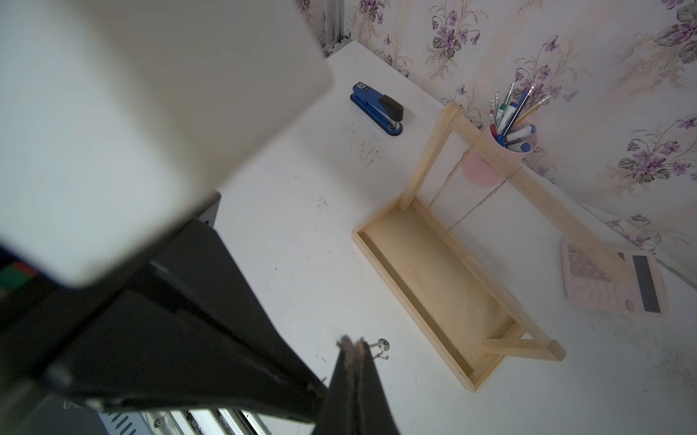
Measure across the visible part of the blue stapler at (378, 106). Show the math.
Real size ≈ 5.8 cm
Edges: (370, 116), (388, 97)
Apparent size = √((388 − 370)² + (116 − 97)²) = 26 px
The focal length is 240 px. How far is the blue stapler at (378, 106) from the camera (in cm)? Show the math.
Distance = focal length × real size / apparent size = 240 × 5.8 / 26 = 53.5 cm
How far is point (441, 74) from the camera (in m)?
0.60
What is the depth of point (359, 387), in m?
0.07
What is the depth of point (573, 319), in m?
0.45
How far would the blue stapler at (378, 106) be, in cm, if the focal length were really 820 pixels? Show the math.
Distance = focal length × real size / apparent size = 820 × 5.8 / 26 = 182.9 cm
